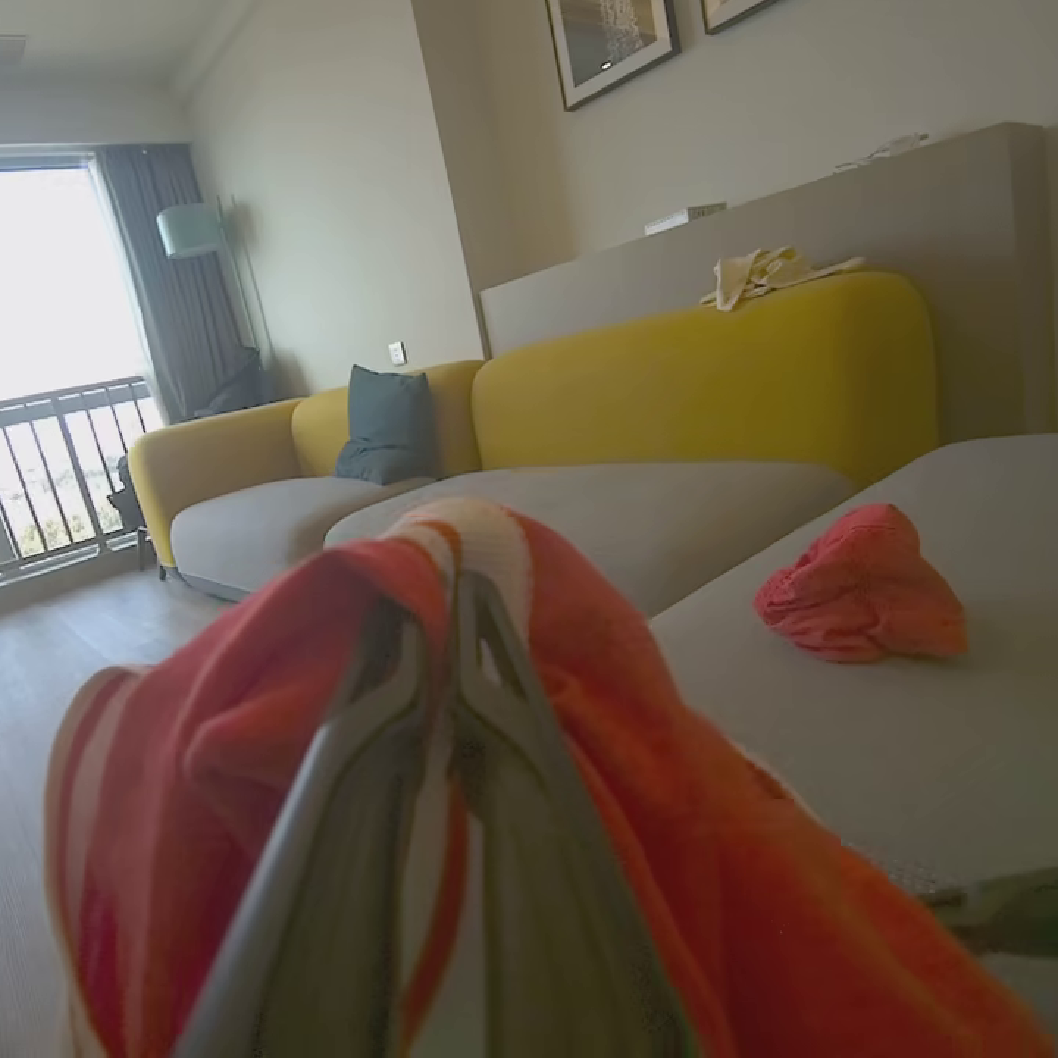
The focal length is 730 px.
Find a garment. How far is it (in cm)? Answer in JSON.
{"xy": [754, 274], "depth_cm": 143.1}
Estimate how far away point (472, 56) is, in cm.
229.8
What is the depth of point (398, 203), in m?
2.474
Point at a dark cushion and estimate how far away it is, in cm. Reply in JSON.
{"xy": [388, 453], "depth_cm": 211.0}
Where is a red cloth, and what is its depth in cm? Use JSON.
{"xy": [858, 604], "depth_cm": 56.7}
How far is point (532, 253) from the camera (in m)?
2.412
